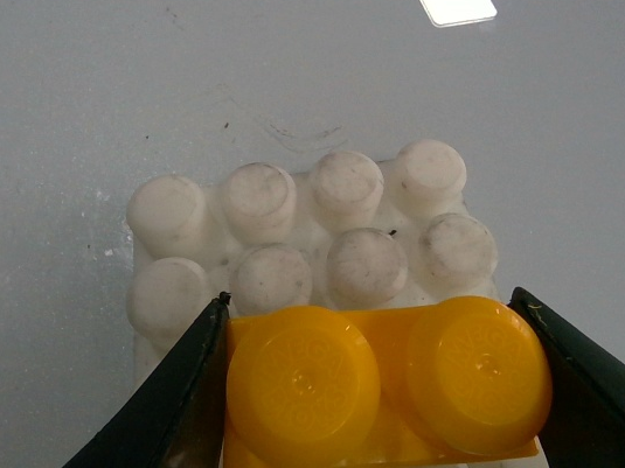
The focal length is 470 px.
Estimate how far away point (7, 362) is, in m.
0.158
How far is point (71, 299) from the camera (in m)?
0.169
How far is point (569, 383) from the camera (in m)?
0.078
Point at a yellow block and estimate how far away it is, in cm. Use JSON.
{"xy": [444, 383], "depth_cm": 7.5}
